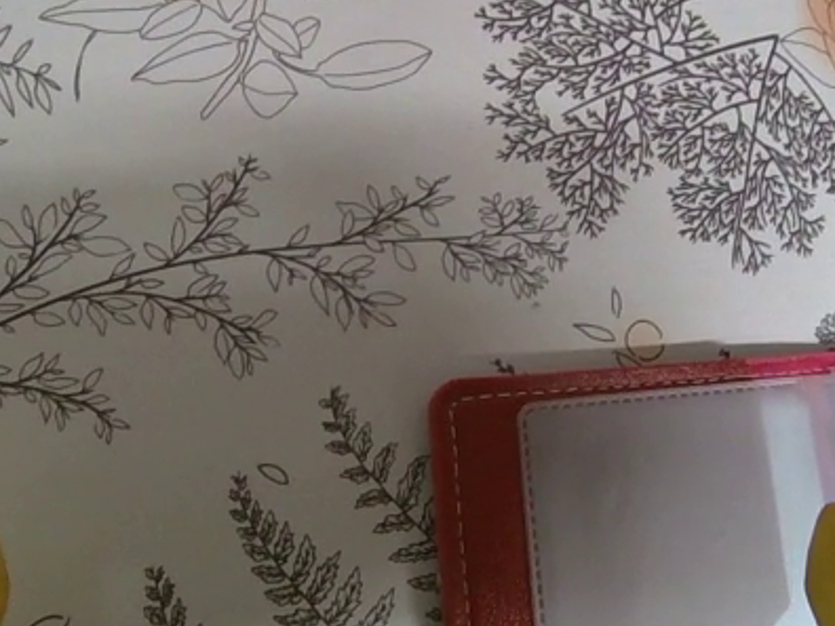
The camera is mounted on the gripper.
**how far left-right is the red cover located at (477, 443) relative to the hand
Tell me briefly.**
Approximately 0.012 m right.

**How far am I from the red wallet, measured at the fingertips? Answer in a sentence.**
That's about 0.061 m.

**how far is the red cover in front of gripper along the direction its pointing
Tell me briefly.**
0.038 m in the pointing direction.

